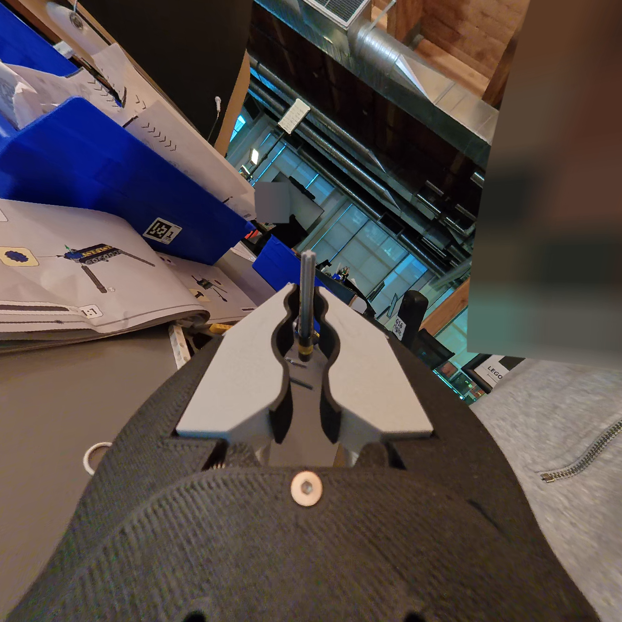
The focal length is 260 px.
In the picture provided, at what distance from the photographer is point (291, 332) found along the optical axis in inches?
4.22

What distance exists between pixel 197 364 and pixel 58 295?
0.152m

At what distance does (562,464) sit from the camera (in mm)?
206

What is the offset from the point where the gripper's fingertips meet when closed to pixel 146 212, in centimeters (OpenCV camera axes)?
(-17.9, -9.3, 13.1)

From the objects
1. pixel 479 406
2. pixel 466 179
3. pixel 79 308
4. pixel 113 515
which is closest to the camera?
pixel 113 515

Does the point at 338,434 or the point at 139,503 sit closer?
the point at 139,503

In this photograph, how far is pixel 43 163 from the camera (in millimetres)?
194

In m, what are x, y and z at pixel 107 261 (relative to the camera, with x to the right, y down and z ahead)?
(-0.159, -0.039, 0.204)

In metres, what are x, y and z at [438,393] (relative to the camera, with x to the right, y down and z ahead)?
(0.036, 0.024, 0.074)

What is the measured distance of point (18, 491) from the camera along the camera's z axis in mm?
93

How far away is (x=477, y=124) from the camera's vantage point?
234.2 centimetres

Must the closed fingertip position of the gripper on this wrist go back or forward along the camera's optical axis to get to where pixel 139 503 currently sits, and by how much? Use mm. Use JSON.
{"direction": "back", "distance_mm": 101}

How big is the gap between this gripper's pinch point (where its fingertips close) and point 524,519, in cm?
12.3

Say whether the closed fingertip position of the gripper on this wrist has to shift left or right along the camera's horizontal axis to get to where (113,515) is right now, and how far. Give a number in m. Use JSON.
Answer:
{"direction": "left", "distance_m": 0.038}

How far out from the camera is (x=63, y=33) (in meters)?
0.283

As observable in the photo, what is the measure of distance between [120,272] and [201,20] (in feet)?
1.515

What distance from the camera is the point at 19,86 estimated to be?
177 mm

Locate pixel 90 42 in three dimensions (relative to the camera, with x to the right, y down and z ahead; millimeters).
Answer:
(-245, -297, 289)

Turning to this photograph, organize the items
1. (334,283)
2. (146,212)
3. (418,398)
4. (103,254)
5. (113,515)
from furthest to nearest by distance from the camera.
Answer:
(334,283), (146,212), (103,254), (418,398), (113,515)

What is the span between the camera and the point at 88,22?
289 mm

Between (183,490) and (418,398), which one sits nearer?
(183,490)

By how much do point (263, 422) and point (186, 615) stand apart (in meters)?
0.034

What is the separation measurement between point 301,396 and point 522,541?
28.3 cm

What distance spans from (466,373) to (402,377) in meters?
0.888

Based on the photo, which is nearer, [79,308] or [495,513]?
[495,513]

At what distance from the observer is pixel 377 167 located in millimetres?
4836

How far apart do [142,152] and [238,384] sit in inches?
10.12
